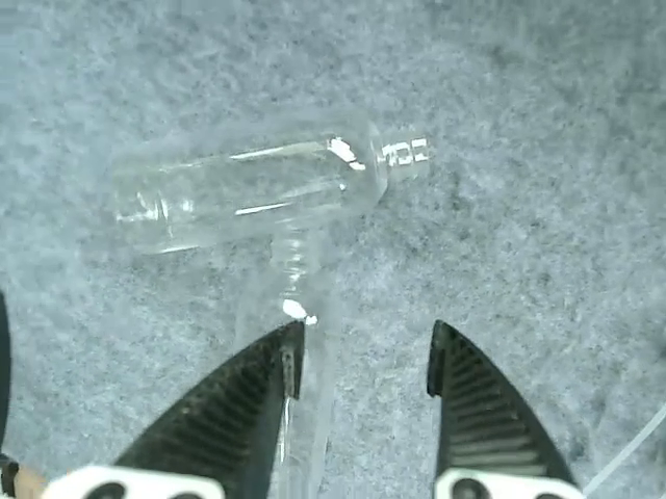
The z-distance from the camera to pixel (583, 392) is 21.4 cm.
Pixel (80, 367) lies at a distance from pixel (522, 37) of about 23.7 cm.
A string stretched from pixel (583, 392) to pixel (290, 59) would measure 19.2 cm.
